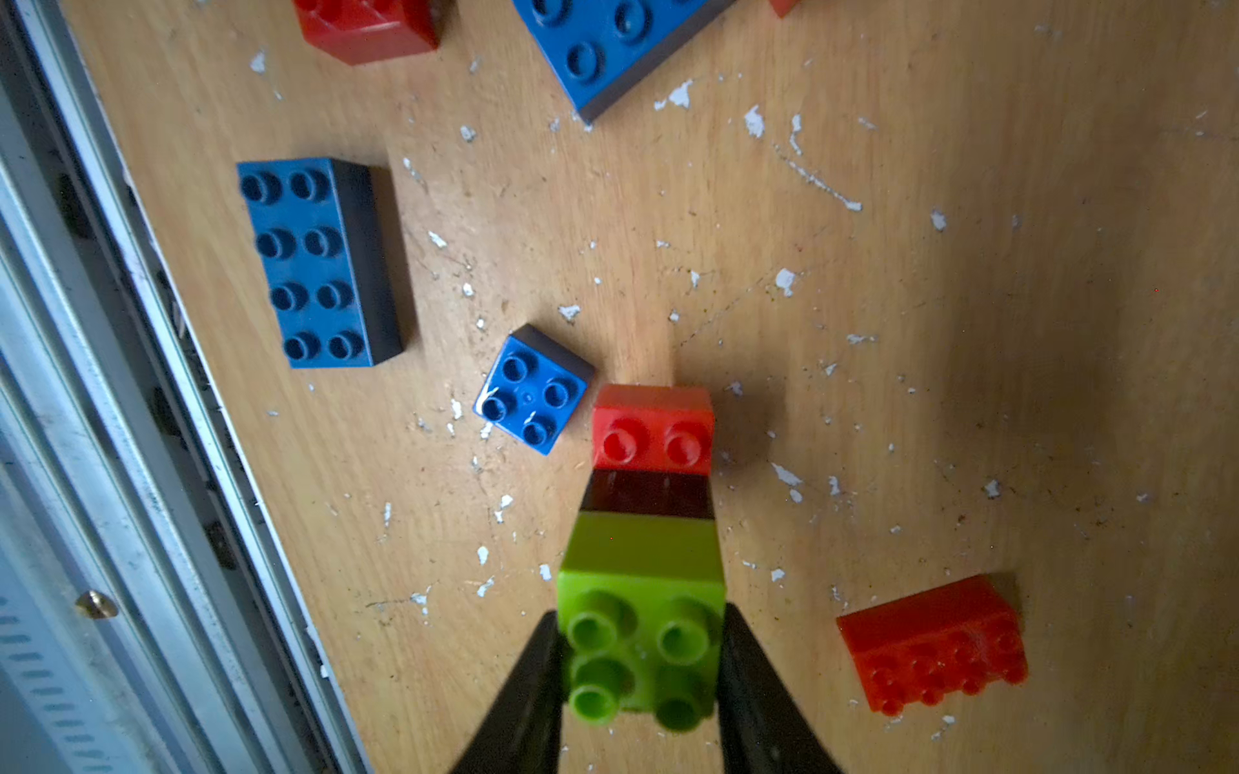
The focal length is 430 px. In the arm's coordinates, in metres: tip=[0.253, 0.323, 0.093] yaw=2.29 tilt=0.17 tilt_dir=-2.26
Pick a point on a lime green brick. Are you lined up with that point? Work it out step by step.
Lime green brick: at (641, 557)
Spot straight below the gripper: (630, 631)
Offset right in the image: about 0.002 m
Offset up in the image: about 0.022 m
Image right, in the arm's axes = (cos(yaw), sin(yaw)) = (cos(2.29), sin(2.29)) = (-0.659, 0.752)
Image up, in the arm's axes = (-sin(yaw), cos(yaw)) = (-0.752, -0.659)
Move = offset right * image right + offset up * image up = 0.002 * (-0.659, 0.752) + 0.022 * (-0.752, -0.659) = (-0.018, -0.013) m
New position = tip + move = (0.253, 0.323) + (-0.018, -0.013) = (0.235, 0.310) m
Distance to move = sqrt((-0.018)^2 + (-0.013)^2) = 0.022 m
Lined up (within 0.02 m)? 0.022 >= 0.02, so no
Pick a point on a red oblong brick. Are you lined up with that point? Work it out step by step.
Red oblong brick: at (932, 644)
Spot straight below the gripper: (630, 631)
Offset right in the image: about 0.121 m
Offset up in the image: about -0.067 m
Image right, in the arm's axes = (cos(yaw), sin(yaw)) = (cos(2.29), sin(2.29)) = (-0.659, 0.752)
Image up, in the arm's axes = (-sin(yaw), cos(yaw)) = (-0.752, -0.659)
Move = offset right * image right + offset up * image up = 0.121 * (-0.659, 0.752) + (-0.067) * (-0.752, -0.659) = (-0.029, 0.135) m
New position = tip + move = (0.253, 0.323) + (-0.029, 0.135) = (0.224, 0.458) m
Distance to move = sqrt((-0.029)^2 + 0.135^2) = 0.138 m
Lined up (within 0.02 m)? 0.138 >= 0.02, so no
